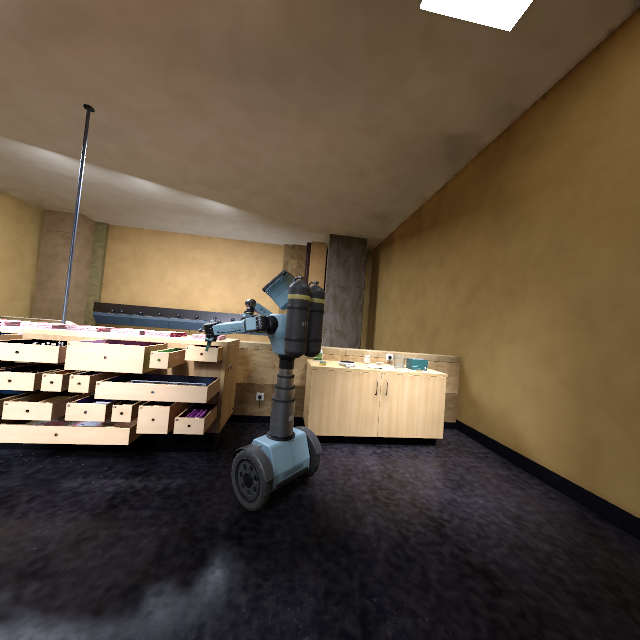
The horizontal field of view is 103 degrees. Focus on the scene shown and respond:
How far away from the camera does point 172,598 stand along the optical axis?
1005mm

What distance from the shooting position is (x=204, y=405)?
2161 mm

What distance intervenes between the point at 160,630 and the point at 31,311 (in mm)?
8412

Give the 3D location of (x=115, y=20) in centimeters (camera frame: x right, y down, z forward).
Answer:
(-167.1, -244.7, 206.3)

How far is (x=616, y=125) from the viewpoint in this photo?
1.813 m

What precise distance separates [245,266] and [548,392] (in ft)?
22.478

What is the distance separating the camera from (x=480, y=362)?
2.888 m

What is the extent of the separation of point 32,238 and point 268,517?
8.559 m

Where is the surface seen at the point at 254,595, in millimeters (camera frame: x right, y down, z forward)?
(-270, 1135, 1041)

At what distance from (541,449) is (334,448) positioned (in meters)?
1.765

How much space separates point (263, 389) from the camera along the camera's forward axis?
114.22 inches

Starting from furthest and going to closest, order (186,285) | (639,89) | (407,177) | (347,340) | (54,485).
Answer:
(186,285) → (347,340) → (407,177) → (639,89) → (54,485)

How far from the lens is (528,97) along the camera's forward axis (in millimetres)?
2433

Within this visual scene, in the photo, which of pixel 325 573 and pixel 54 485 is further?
pixel 54 485

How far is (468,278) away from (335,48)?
106.63 inches

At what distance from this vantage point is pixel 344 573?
3.825 ft

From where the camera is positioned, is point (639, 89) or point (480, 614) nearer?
point (480, 614)

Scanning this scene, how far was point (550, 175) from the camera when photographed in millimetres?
2261

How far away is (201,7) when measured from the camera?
1.933 meters

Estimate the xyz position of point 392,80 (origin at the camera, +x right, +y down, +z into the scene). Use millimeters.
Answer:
(681, -2250, 2373)

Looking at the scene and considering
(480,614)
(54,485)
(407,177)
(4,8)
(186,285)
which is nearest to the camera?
(480,614)

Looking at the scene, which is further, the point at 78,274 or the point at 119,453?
the point at 78,274

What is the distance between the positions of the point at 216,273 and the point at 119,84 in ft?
15.396
